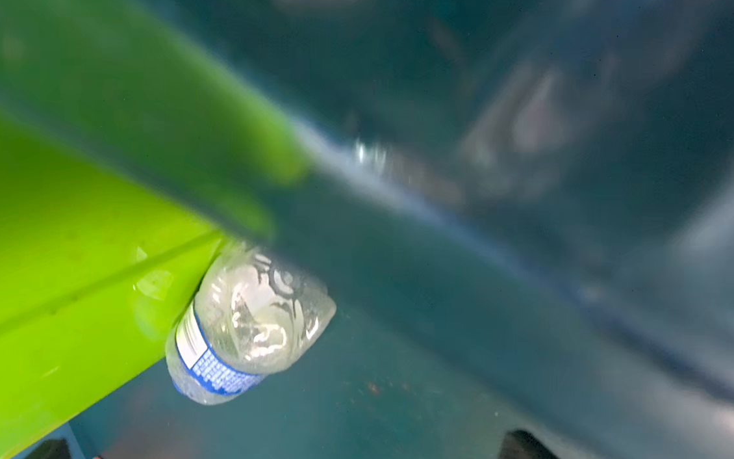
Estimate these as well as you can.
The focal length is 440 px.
Operator: Determine whether pixel <288, 333> is positioned farther from the camera than pixel <696, 198>. Yes or no?
Robot: yes
Operator: Depth-wise, which is further back, pixel <466, 174> or pixel <20, 305>?
Robot: pixel <466, 174>
Operator: closer to camera: pixel <351, 384> or pixel <586, 60>?
Robot: pixel <586, 60>
Operator: Quick one: depth of pixel <535, 367>?
Robot: 7.0 in
Operator: In three-dimensional space, how far apart are pixel <535, 367> and pixel <696, 198>?
Robot: 2.8 in
Operator: Report the point-to-point distance between pixel <351, 384> and pixel <288, 333>.
Robot: 2.4 in
